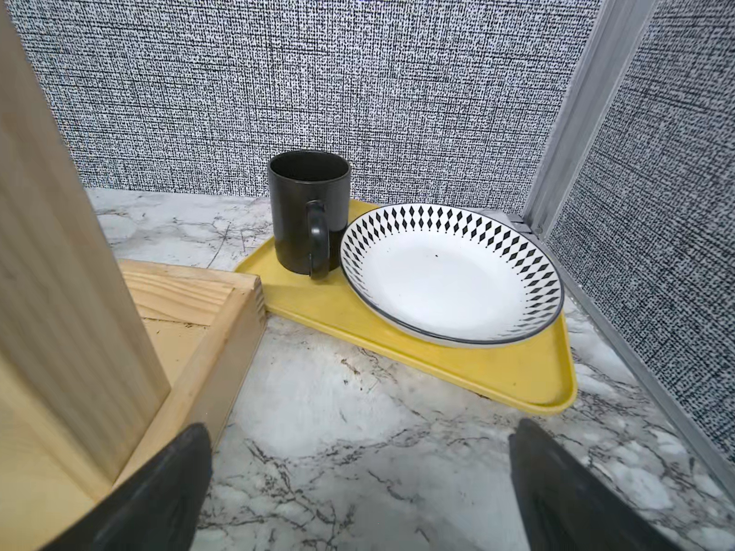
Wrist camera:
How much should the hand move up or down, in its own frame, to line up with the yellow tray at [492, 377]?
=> You'd move 83 mm down.
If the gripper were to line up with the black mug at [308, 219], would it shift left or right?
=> The black mug at [308, 219]? left.
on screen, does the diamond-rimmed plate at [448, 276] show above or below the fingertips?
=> In the photo, the diamond-rimmed plate at [448, 276] is above the fingertips.
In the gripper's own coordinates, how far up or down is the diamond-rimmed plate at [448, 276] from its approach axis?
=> It's 59 mm down.
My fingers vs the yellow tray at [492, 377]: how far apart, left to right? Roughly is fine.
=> Looks like 98 mm right.
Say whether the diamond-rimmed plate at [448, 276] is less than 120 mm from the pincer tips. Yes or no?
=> no
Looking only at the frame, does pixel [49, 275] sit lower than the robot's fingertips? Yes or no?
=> No.
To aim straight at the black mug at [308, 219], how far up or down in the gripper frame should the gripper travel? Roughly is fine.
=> Offset is 10 mm up.
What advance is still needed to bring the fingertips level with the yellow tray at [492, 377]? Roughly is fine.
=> Looks like 110 mm.
